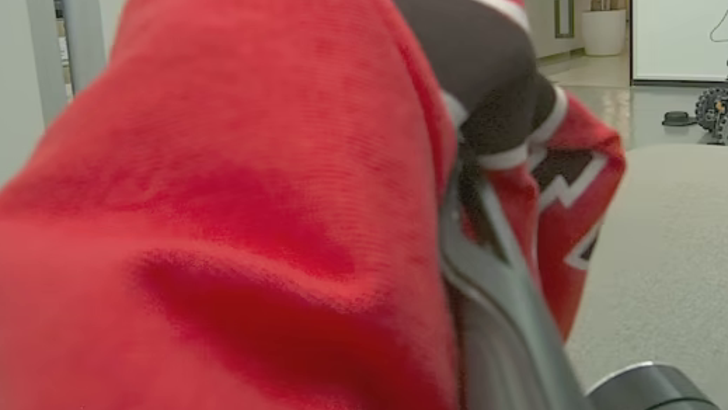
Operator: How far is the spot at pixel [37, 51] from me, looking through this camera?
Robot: 0.734 m
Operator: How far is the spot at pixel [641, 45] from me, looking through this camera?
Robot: 4.117 m
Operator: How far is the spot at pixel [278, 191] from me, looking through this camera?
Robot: 0.068 m
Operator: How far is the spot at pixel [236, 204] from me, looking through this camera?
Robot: 0.069 m
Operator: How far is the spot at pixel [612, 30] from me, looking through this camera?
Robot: 4.561 m
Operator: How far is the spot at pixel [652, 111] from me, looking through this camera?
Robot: 3.491 m
